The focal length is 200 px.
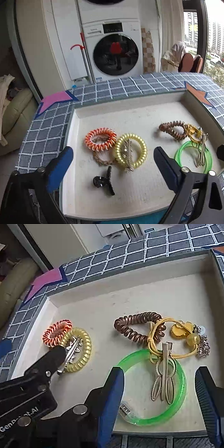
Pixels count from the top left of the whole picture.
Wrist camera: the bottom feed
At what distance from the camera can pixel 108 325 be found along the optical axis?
0.853 feet

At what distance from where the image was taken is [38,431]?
77 mm

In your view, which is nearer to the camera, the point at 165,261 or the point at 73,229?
the point at 165,261

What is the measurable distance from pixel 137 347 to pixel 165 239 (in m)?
0.241

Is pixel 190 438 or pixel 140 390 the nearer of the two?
pixel 190 438

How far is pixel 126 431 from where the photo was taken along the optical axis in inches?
6.64

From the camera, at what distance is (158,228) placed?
1.083m

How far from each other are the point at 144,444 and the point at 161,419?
3.1cm

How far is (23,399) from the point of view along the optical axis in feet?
0.435

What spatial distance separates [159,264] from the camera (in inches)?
9.65

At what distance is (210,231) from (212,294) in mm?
171

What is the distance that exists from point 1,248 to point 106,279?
1099mm

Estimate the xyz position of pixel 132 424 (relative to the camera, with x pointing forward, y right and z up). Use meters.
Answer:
(0.170, 0.016, -0.084)

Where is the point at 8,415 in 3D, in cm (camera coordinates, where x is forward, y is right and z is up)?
(12.0, -7.9, -5.7)

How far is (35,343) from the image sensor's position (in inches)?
12.26

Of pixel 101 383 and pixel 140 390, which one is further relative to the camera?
pixel 101 383

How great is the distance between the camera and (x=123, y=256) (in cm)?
36.2
